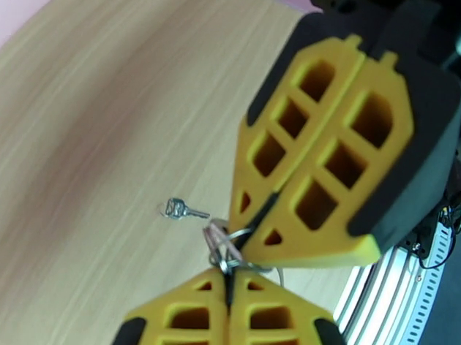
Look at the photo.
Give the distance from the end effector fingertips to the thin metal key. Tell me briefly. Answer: Estimated at 281 mm.
